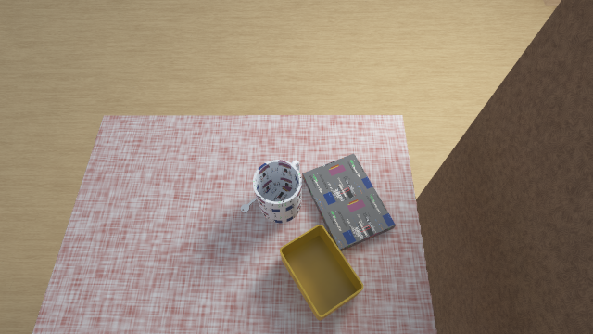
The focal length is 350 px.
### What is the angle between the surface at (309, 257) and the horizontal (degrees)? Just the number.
0

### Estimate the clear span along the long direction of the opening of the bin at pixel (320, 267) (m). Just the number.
0.14

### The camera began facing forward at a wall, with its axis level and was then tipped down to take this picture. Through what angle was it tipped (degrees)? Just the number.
62

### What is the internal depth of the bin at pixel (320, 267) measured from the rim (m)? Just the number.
0.07

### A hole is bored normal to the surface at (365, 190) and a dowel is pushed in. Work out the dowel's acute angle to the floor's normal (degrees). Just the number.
0

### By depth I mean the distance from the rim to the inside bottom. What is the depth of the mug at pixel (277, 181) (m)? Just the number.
0.11

